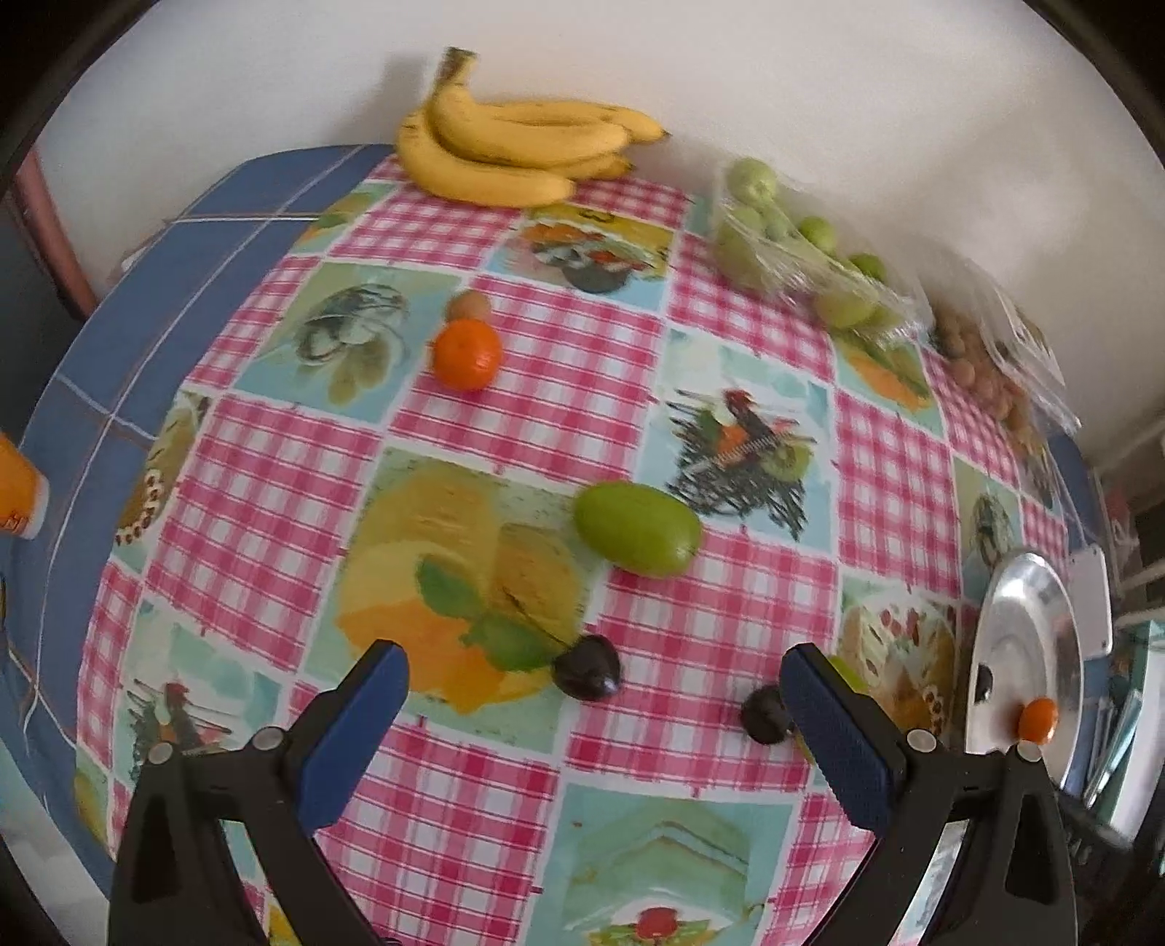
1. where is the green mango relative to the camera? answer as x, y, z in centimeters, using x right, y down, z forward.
(1.9, 0.7, 17.4)
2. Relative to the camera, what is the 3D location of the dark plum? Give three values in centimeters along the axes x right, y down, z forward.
(-0.1, 6.4, 16.4)
